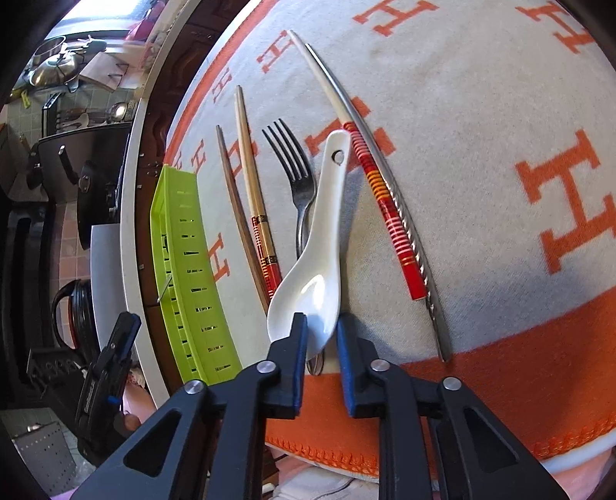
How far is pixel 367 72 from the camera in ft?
0.324

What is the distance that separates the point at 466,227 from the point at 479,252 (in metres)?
0.012

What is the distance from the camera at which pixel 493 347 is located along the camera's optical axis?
2.88 inches

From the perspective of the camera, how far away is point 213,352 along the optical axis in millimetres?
196

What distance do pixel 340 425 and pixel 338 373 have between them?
4.4cm

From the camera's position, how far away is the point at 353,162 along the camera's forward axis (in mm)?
112

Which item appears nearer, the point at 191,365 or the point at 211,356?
the point at 211,356

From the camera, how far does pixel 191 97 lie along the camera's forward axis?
0.301 metres

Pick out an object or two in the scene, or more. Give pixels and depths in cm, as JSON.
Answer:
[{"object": "white spoon", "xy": [316, 265], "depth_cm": 12.1}]

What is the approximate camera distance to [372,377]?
73 millimetres

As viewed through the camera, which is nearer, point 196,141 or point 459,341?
point 459,341

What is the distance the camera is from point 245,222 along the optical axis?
0.593 ft

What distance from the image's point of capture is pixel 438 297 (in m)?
0.090

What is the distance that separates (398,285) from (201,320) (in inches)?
7.19

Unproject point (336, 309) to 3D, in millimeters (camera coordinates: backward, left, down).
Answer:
(-115, -9, 22)

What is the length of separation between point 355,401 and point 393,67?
153mm

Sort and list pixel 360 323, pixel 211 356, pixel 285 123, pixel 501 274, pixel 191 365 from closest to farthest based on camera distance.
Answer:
pixel 501 274 → pixel 360 323 → pixel 285 123 → pixel 211 356 → pixel 191 365

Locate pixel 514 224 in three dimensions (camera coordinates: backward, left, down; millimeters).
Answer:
(-66, -75, -15)
